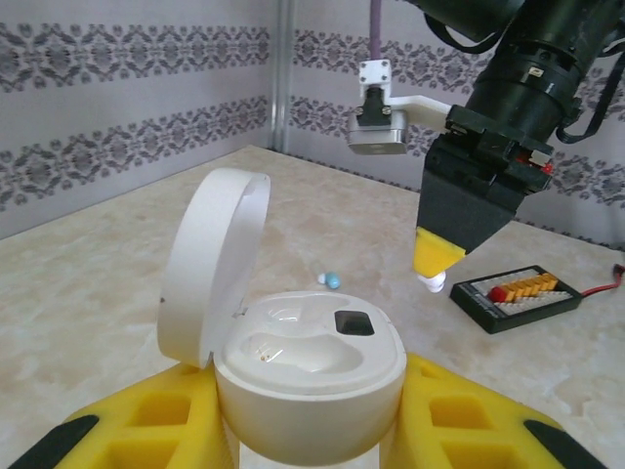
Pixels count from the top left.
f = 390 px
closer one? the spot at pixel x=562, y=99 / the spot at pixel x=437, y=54 The spot at pixel x=562, y=99
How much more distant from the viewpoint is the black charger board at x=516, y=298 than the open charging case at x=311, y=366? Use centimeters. 35.8 cm
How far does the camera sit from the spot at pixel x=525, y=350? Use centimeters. 38.6 cm
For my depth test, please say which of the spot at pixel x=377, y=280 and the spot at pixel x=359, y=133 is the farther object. The spot at pixel x=377, y=280
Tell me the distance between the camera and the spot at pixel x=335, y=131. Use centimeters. 84.2 cm
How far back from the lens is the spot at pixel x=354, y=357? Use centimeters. 7.4 cm
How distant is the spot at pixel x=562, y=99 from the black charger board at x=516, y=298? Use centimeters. 27.0 cm
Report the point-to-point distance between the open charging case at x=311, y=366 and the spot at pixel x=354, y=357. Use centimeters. 0.9 cm
